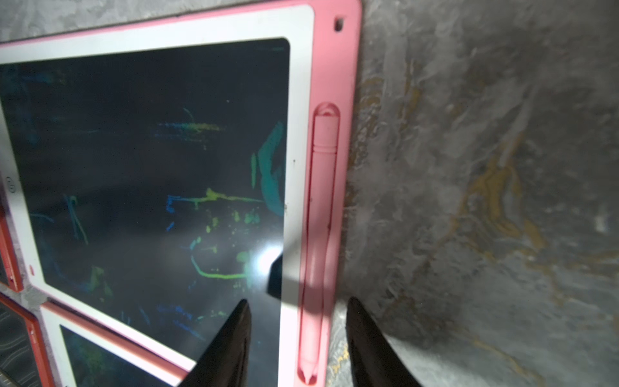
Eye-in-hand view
I want the one farther from the camera, point <537, 51> or point <338, 264>.
Answer: point <338, 264>
For this image, determine the depth of point <426, 115>. Answer in millimetres.
Answer: about 73 mm
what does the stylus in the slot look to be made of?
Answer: Looks like pink plastic.
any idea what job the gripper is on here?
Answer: Its fingers are at either side of the stylus on the tablet's edge, so it's probably picking it up or has just put it in place.
dist the pink-framed writing tablet seen at <151, 151> to point <537, 51> in millimetres?
Answer: about 156 mm
How far is the pink-framed writing tablet seen at <151, 151> from where the picture was taken in millimetres?
Answer: about 114 mm
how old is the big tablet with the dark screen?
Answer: Can't tell its age from a photo.
